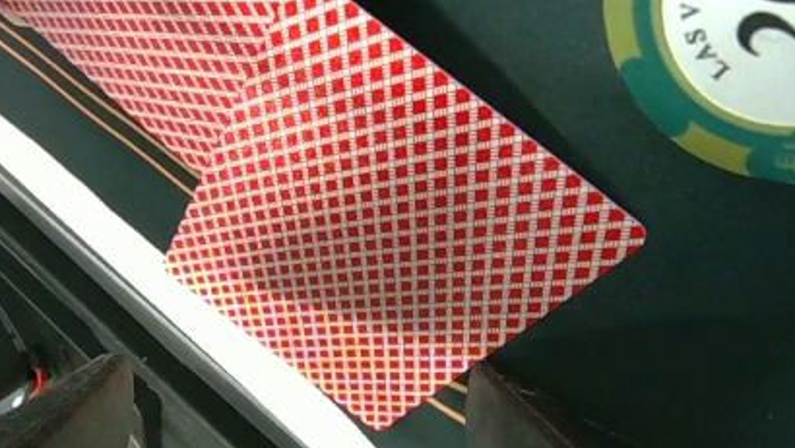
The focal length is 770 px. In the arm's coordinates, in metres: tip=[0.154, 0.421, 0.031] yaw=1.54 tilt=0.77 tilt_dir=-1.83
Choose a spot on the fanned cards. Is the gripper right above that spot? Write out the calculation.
Fanned cards: pixel (379, 241)
Spot straight below the gripper: (339, 342)
Offset right in the picture ~ 0.006 m
Offset up in the picture ~ 0.028 m
Picture right, in the arm's axes = (cos(yaw), sin(yaw)) = (cos(1.54), sin(1.54)) = (0.031, 1.000)
Picture up, in the arm's axes = (-sin(yaw), cos(yaw)) = (-1.000, 0.031)
Move = offset right * picture right + offset up * picture up = 0.006 * (0.031, 1.000) + 0.028 * (-1.000, 0.031) = (-0.028, 0.007) m
New position = tip + move = (0.154, 0.421) + (-0.028, 0.007) = (0.126, 0.428) m
Distance to move = sqrt((-0.028)**2 + 0.007**2) = 0.029 m
Lined up (within 0.02 m)? 0.029 >= 0.02, so no
